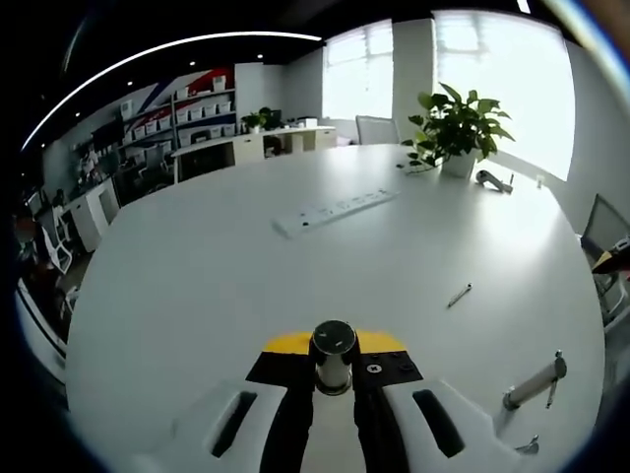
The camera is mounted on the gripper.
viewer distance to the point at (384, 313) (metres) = 0.196
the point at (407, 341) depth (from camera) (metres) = 0.167
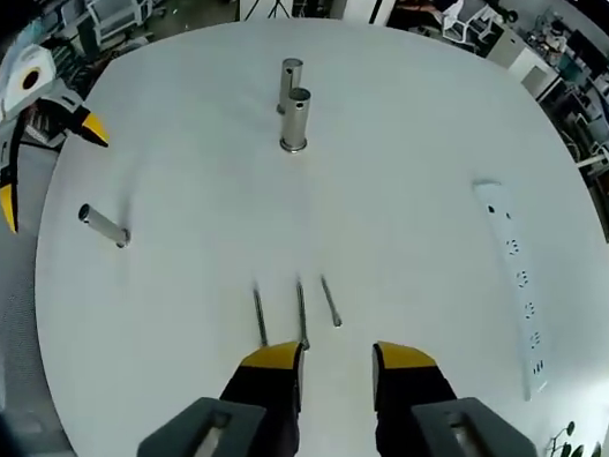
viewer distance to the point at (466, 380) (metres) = 0.160
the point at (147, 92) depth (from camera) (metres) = 0.259
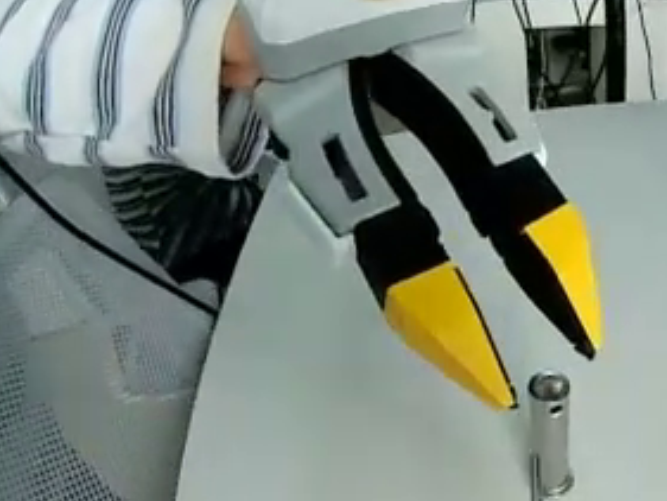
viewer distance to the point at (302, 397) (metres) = 0.260
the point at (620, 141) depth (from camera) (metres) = 0.423
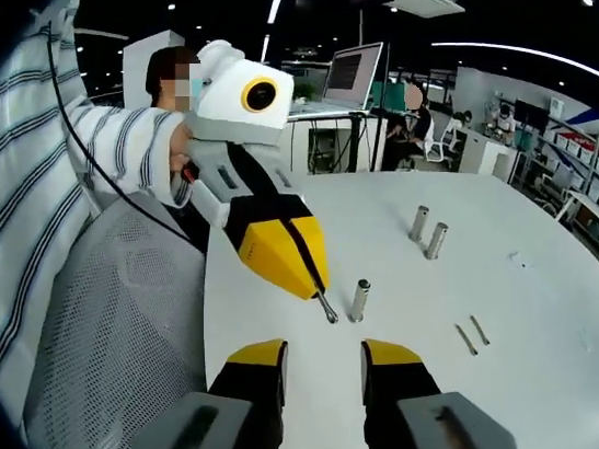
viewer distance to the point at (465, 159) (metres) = 2.716
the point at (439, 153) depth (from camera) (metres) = 2.190
